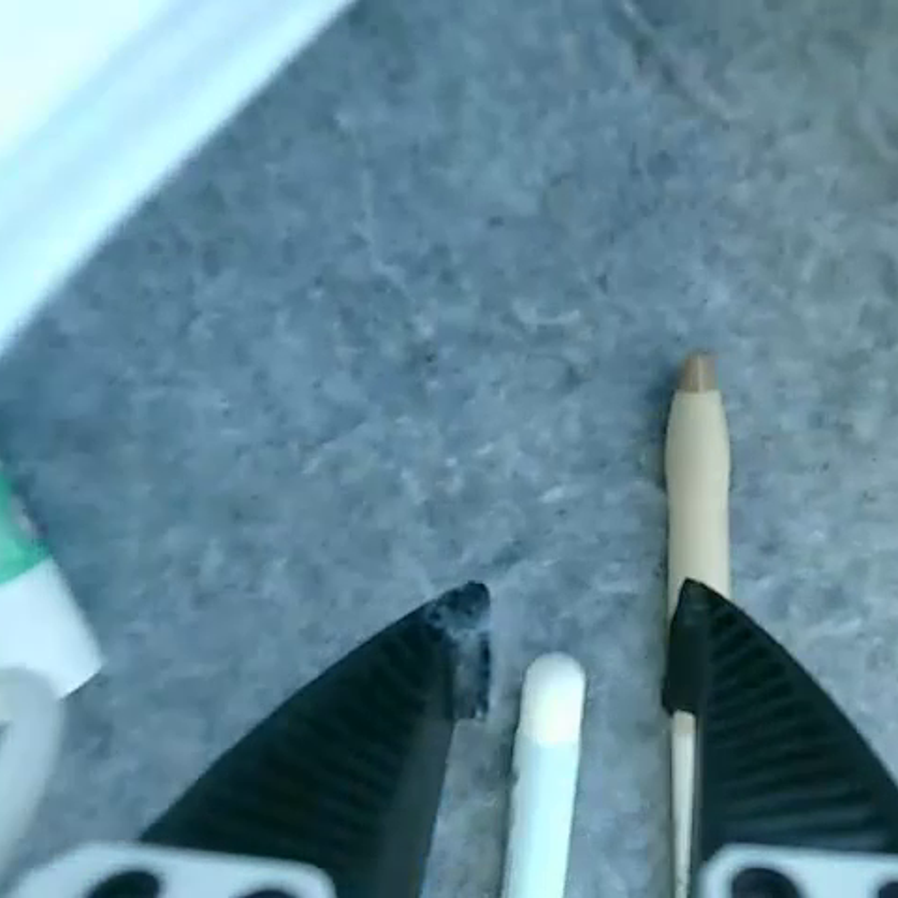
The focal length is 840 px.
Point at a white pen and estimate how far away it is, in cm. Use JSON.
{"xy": [547, 751], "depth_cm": 15.5}
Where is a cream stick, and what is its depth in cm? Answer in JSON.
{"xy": [696, 470], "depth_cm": 15.1}
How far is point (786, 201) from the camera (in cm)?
14.3
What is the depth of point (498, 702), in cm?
16.3
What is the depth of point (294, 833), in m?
0.08
